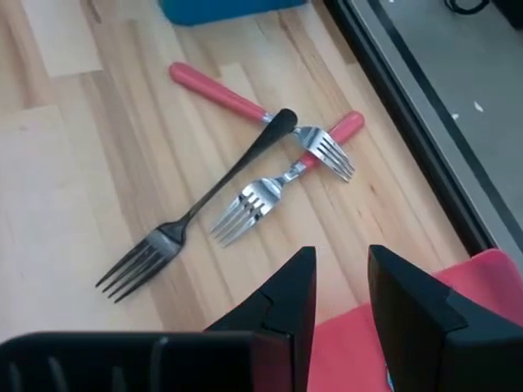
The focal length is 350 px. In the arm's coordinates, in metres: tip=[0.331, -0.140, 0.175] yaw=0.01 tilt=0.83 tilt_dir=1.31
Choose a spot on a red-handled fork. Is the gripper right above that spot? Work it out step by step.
Red-handled fork: pixel (316, 141)
Where the gripper would land: (258, 318)
Gap right in the image ~ 0.038 m
Gap up in the image ~ 0.153 m
Image right, in the arm's axes = (cos(yaw), sin(yaw)) = (cos(0.01), sin(0.01)) = (1.000, 0.010)
Image up, in the arm's axes = (-sin(yaw), cos(yaw)) = (-0.010, 1.000)
Move = gap right * image right + gap up * image up = 0.038 * (1.000, 0.010) + 0.153 * (-0.010, 1.000) = (0.036, 0.153) m
Target = tip + move = (0.331, -0.140) + (0.036, 0.153) = (0.367, 0.013) m
Length of the move = sqrt(0.036**2 + 0.153**2) = 0.157 m
Lined up (within 0.02 m)? 0.157 >= 0.02, so no
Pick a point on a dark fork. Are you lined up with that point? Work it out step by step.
Dark fork: pixel (151, 255)
Where the gripper would land: (258, 318)
Gap right in the image ~ -0.083 m
Gap up in the image ~ 0.041 m
Image right, in the arm's axes = (cos(yaw), sin(yaw)) = (cos(0.01), sin(0.01)) = (1.000, 0.010)
Image up, in the arm's axes = (-sin(yaw), cos(yaw)) = (-0.010, 1.000)
Move = gap right * image right + gap up * image up = -0.083 * (1.000, 0.010) + 0.041 * (-0.010, 1.000) = (-0.083, 0.040) m
Target = tip + move = (0.331, -0.140) + (-0.083, 0.040) = (0.248, -0.100) m
Length of the move = sqrt((-0.083)**2 + 0.040**2) = 0.092 m
Lined up (within 0.02 m)? 0.092 >= 0.02, so no
